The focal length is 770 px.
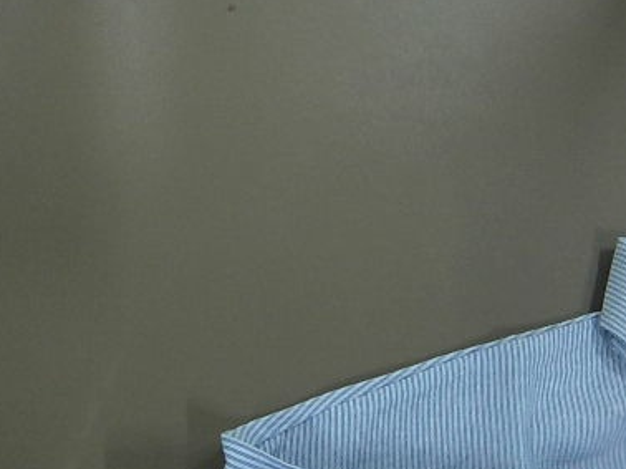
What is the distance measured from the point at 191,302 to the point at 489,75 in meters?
0.182

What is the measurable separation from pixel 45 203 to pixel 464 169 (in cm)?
18.5

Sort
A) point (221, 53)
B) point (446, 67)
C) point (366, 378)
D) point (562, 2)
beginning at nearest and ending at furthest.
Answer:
point (366, 378) < point (221, 53) < point (446, 67) < point (562, 2)

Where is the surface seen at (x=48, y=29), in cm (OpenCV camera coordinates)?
(-11.6, -9.0, 32.9)

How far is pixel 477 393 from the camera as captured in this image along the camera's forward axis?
32.9 cm

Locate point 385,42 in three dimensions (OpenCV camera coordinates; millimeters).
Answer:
(34, -92, 366)

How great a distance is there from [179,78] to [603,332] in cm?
22.0

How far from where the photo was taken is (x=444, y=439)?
322 millimetres

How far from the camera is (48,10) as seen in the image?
1.086 feet

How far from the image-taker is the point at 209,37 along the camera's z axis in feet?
1.133

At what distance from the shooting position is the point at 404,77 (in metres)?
0.363

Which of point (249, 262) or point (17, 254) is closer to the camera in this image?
point (17, 254)

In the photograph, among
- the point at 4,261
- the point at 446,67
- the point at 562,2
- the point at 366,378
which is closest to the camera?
the point at 4,261

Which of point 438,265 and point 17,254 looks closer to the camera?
point 17,254

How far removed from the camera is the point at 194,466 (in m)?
0.296

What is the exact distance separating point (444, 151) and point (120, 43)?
15.5 cm

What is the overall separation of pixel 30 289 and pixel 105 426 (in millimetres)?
61

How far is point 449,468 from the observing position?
1.045ft

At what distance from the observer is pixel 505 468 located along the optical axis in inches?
12.58

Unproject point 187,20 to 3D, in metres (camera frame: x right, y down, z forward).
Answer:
(-0.057, -0.097, 0.345)

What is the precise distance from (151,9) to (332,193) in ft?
0.384

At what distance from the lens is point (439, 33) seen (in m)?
0.374
